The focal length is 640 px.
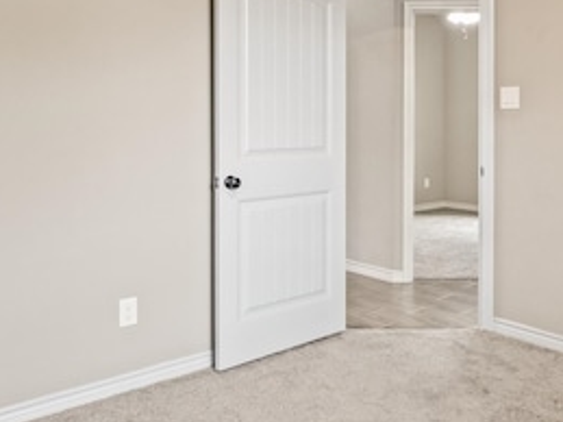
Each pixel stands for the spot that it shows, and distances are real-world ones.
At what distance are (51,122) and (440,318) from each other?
2.46m

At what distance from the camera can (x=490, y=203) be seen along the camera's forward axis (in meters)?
3.64

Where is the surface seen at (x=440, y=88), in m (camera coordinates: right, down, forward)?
(2.19, -1.68, 8.50)

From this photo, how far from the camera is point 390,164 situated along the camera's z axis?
4845 millimetres

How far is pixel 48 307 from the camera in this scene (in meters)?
3.03

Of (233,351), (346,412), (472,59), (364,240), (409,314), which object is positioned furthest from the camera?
(472,59)

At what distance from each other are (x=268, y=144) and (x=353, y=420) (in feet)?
4.73

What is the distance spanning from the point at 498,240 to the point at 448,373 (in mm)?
890

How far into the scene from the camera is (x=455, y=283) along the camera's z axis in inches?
192

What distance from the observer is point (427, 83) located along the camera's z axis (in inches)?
330

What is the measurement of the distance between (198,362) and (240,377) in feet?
0.81

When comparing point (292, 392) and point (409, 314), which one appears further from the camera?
point (409, 314)

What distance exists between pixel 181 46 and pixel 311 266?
1.38 meters

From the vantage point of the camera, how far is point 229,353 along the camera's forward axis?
343cm

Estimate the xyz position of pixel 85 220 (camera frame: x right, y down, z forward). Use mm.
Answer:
(-815, 22, 3068)

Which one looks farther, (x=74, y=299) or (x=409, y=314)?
(x=409, y=314)

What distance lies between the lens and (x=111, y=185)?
3113mm

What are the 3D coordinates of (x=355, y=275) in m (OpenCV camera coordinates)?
(0.62, 0.50, 5.24)

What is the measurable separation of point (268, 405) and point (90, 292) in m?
0.93

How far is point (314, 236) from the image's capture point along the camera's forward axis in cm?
370

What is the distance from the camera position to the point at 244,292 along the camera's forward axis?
3.47 meters

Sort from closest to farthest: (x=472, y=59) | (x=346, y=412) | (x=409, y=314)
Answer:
(x=346, y=412)
(x=409, y=314)
(x=472, y=59)

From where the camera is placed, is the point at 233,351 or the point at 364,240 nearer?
the point at 233,351
